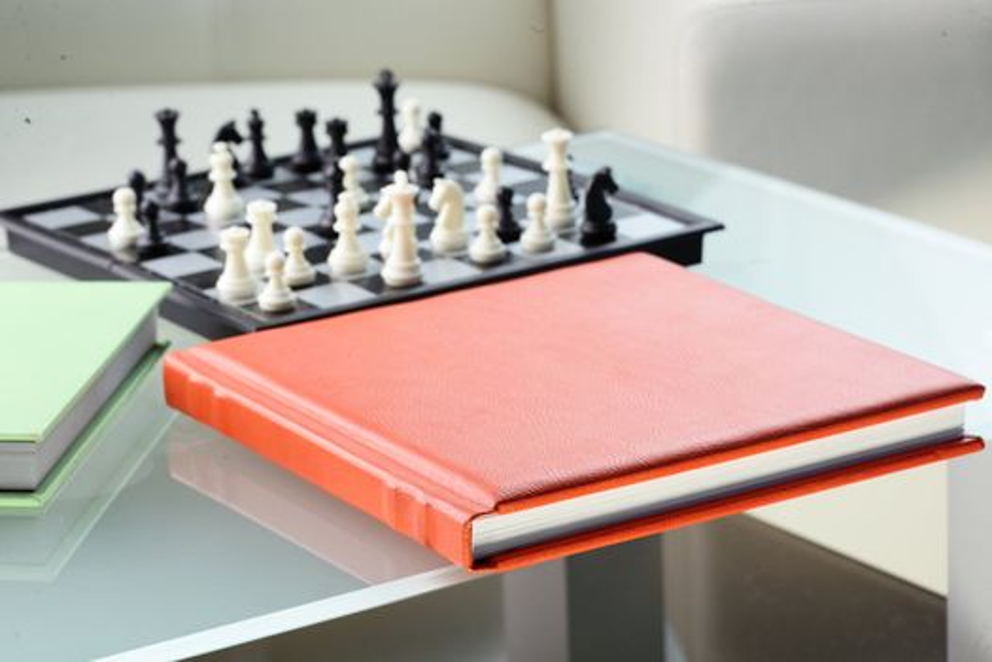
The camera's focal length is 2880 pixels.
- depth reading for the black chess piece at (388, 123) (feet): 6.1
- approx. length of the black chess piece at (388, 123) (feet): 0.2
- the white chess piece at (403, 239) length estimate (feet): 0.2
